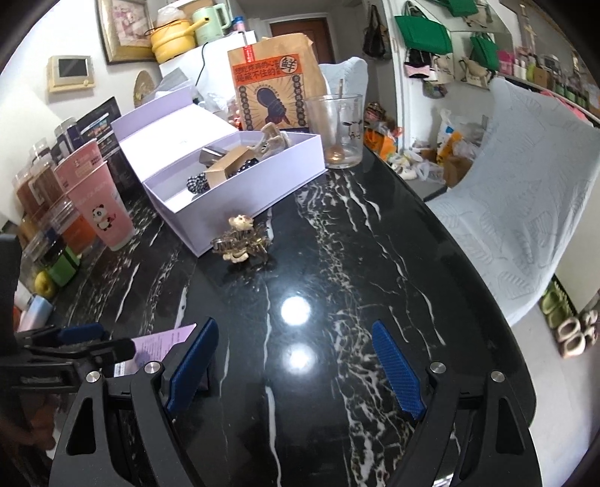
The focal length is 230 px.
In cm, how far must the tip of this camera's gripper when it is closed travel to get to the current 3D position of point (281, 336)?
3.6

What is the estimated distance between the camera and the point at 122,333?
17.8 cm

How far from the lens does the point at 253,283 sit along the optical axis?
0.197 m

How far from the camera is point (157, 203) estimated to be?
28.4cm

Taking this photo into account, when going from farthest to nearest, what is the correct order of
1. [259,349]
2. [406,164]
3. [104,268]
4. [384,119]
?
[384,119] > [406,164] > [104,268] > [259,349]

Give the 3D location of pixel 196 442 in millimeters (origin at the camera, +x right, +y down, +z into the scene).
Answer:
(-65, 123, 104)

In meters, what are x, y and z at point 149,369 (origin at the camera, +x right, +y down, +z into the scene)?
(-0.054, 0.042, 0.066)

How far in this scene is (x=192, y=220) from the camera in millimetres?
216

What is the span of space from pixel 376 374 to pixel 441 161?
2.103 m

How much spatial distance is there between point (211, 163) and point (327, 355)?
13.09 inches

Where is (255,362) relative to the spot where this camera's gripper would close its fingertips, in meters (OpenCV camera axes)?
(-0.029, 0.037, 0.015)

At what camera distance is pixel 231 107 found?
1.830 ft

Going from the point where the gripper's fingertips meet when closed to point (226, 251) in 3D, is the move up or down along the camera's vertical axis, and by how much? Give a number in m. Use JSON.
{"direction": "up", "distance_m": 0.041}

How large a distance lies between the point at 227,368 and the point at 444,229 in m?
0.233

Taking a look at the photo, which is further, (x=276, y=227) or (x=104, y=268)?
(x=104, y=268)

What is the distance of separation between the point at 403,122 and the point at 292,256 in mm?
2037

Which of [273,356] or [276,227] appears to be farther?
[276,227]

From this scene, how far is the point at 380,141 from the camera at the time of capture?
1.686 m

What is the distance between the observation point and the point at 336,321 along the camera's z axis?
0.515 feet

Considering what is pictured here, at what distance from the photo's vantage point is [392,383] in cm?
8.1

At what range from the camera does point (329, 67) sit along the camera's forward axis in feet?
2.286

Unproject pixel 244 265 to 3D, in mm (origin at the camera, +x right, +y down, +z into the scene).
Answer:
(-48, 9, 214)

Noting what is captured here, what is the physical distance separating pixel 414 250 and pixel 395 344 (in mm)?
128

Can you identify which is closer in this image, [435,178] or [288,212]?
[288,212]

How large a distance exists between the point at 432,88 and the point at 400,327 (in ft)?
7.044

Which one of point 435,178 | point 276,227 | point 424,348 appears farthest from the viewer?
point 435,178

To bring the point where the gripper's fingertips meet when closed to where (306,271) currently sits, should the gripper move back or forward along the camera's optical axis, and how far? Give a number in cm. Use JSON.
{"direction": "forward", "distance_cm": 6.7}
